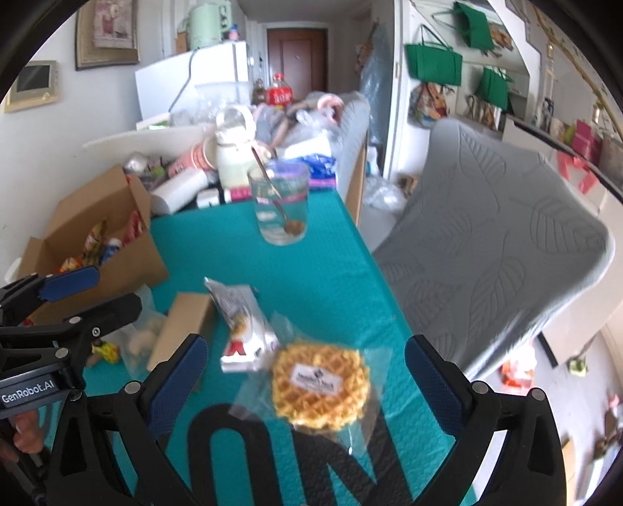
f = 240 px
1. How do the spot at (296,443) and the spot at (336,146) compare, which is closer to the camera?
The spot at (296,443)
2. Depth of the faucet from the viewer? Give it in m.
Can't see any faucet
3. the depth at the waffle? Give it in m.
About 0.182 meters
